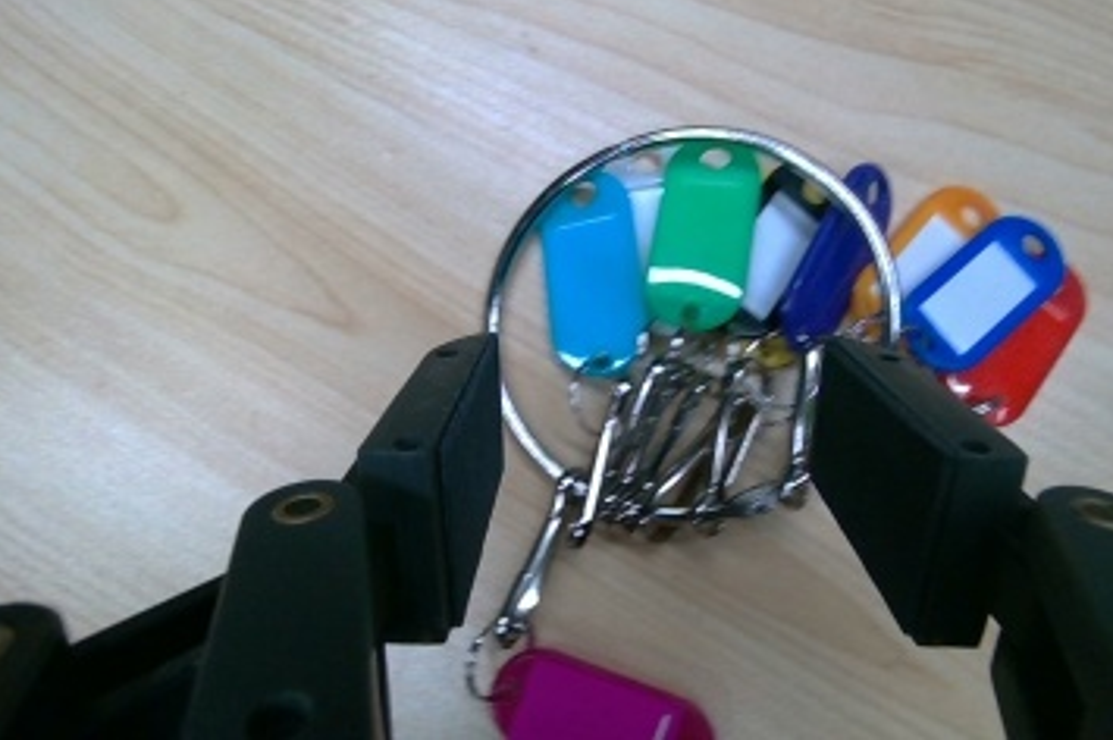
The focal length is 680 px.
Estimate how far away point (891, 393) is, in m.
0.086
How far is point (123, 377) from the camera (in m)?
0.149
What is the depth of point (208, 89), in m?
0.161
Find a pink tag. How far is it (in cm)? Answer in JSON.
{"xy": [562, 700], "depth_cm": 13.5}
